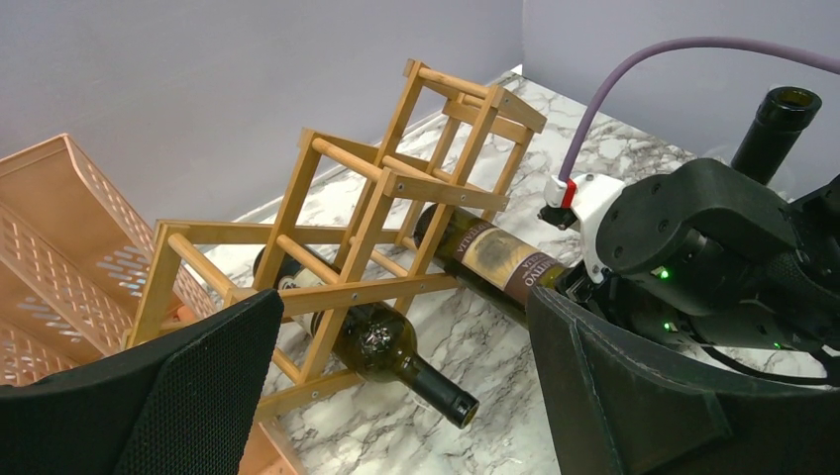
Vertical direction in the photo, the dark bottle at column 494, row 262 to the wooden wine rack at column 406, row 177: up.
To come in line with the gripper, the dark bottle has to travel across the image to the left.
